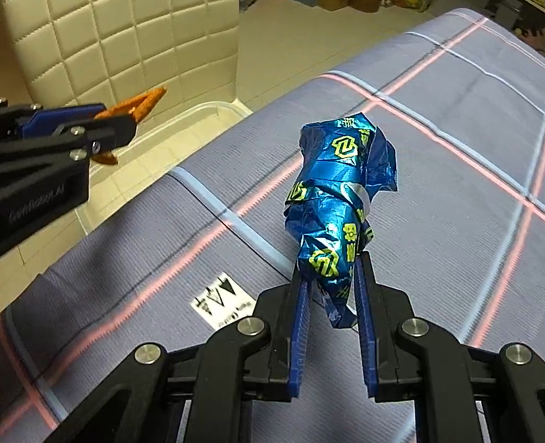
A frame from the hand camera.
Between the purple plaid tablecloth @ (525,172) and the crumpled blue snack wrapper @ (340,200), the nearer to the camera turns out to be the crumpled blue snack wrapper.
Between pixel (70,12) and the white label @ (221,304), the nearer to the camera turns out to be the white label @ (221,304).
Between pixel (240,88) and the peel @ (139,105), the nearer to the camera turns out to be the peel @ (139,105).
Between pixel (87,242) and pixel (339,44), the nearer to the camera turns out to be pixel (87,242).
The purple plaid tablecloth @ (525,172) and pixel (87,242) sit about 34 centimetres from each other.
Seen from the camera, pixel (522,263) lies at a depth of 19 centimetres.
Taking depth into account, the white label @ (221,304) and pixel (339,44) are 186 centimetres apart.
